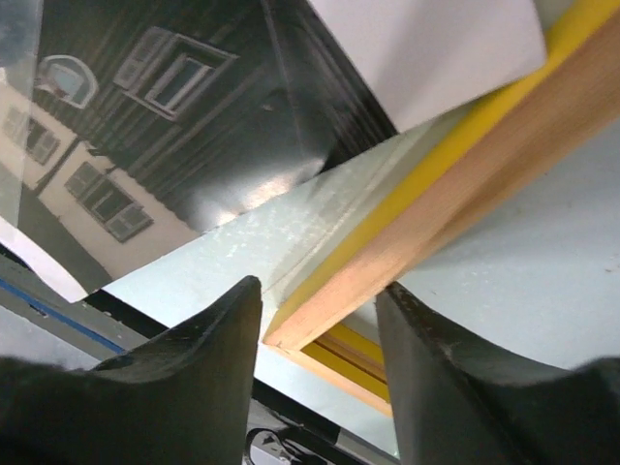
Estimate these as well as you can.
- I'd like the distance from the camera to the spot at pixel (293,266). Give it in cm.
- around 17.3 cm
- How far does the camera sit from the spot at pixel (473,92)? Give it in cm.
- around 9.1 cm
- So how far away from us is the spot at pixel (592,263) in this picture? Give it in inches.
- around 4.5 in
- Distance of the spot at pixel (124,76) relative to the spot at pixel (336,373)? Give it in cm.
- around 14.4 cm
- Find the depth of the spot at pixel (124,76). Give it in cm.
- around 12.8 cm
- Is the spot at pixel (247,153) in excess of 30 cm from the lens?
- no
